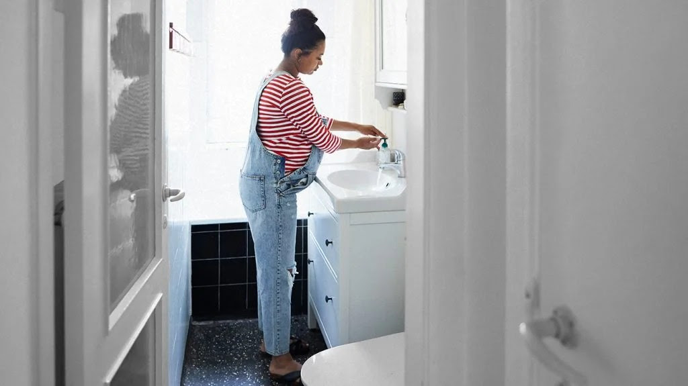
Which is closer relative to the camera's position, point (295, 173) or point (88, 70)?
point (88, 70)

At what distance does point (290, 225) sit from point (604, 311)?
6.45 ft

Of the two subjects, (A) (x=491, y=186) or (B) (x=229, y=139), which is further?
(B) (x=229, y=139)

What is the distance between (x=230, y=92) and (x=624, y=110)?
296 cm

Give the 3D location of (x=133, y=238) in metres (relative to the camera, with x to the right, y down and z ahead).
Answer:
(-0.48, 0.10, 1.35)

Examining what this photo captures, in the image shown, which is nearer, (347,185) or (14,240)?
(14,240)

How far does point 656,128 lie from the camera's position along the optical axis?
0.51 metres

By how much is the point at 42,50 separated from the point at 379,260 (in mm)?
1736

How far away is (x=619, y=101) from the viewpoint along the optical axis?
1.85 ft

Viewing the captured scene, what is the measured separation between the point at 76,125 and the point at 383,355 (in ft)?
4.27

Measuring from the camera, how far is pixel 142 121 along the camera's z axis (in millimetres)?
1407

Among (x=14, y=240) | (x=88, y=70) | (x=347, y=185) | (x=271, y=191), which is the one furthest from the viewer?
(x=347, y=185)

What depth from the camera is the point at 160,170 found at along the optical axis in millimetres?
1524

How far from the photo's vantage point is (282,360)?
2.60 m

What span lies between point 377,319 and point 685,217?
1948mm

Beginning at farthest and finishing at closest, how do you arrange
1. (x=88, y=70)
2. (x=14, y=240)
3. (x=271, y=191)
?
1. (x=271, y=191)
2. (x=88, y=70)
3. (x=14, y=240)

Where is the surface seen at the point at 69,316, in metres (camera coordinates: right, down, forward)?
(-0.42, 0.19, 0.91)

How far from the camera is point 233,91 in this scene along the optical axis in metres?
3.34

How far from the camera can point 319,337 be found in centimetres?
308

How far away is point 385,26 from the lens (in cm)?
296

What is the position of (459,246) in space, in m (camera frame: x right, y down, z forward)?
(0.20, 0.09, 1.05)

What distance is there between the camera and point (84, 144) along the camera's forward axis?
900 mm

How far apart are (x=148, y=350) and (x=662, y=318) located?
49.1 inches
